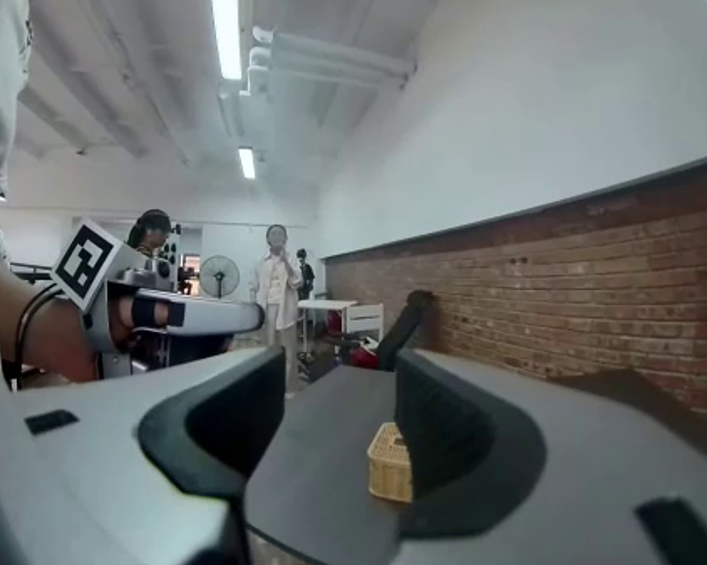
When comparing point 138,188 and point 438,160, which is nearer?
point 438,160

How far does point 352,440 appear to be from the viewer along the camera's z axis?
2.103ft

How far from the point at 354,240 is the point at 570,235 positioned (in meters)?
2.503

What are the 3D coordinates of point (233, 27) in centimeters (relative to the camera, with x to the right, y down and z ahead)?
(-84.7, -175.1, 109.6)

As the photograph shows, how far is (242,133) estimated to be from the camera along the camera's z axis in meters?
2.546

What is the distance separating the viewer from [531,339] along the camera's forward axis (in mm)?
1157

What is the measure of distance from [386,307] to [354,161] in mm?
1933

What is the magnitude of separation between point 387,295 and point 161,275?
8.147ft

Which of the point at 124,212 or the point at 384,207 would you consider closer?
the point at 384,207

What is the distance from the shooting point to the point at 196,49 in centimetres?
168.5

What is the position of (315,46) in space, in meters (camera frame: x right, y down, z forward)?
(-0.258, -1.680, 1.309)

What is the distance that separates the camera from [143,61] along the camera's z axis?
161.9 cm

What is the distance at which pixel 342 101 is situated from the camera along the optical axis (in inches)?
97.07

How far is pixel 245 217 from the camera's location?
197.40 inches

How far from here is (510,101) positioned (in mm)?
928

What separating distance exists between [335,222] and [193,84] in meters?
2.925

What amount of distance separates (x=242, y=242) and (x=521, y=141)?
518.7 centimetres

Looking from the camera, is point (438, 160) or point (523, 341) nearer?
point (523, 341)

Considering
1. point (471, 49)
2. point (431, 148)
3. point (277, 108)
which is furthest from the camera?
point (277, 108)

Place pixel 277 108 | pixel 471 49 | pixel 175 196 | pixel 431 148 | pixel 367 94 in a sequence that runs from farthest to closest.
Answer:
pixel 175 196
pixel 277 108
pixel 367 94
pixel 431 148
pixel 471 49

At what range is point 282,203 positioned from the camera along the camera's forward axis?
17.185 ft

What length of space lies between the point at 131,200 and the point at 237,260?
8.948 feet

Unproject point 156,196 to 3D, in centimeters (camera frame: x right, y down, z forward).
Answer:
(-422.4, -165.3, 429.6)
